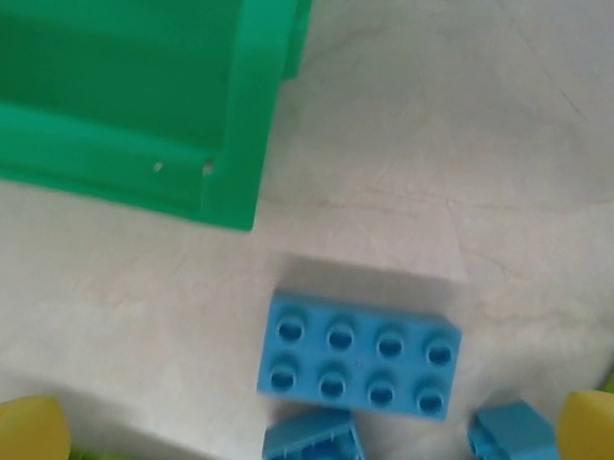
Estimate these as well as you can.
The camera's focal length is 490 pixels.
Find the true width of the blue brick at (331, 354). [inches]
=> Roughly 1.3 in.
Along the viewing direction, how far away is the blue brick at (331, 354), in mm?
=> Roughly 160 mm.
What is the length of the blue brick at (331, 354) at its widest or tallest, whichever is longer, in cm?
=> Roughly 6.3 cm.
